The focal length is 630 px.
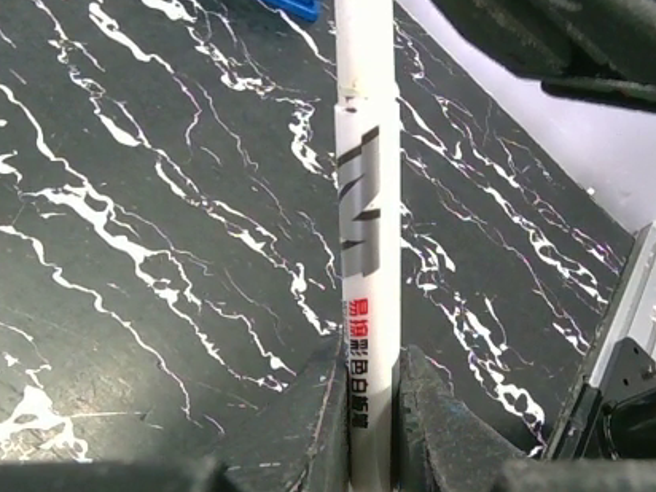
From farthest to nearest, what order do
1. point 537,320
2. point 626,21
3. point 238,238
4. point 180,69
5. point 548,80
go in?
point 537,320 > point 180,69 > point 238,238 > point 548,80 > point 626,21

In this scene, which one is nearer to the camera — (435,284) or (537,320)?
(435,284)

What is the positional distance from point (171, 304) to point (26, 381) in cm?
8.0

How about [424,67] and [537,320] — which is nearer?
[537,320]

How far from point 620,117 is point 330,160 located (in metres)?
0.325

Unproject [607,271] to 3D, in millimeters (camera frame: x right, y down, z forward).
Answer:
(258, 23, 555)

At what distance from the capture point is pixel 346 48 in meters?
0.094

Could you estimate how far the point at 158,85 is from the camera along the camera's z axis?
1.379 feet

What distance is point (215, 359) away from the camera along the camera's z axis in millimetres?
338

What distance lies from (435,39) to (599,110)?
7.00 inches

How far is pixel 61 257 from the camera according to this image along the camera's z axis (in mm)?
330

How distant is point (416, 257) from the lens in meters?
0.449

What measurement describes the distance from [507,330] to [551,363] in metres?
0.045

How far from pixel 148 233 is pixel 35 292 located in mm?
69

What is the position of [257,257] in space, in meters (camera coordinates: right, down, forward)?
(-0.042, 0.007, 0.385)

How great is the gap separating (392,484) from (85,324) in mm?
237

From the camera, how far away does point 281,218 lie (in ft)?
1.345

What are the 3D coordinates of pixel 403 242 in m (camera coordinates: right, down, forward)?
(0.055, -0.002, 0.450)

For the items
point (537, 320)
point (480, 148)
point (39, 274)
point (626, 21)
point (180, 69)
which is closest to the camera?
point (626, 21)

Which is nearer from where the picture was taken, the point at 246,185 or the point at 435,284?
the point at 246,185

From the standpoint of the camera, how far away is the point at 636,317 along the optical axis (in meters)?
0.536

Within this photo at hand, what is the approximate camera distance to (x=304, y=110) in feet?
1.556

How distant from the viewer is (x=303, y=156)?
1.470 ft
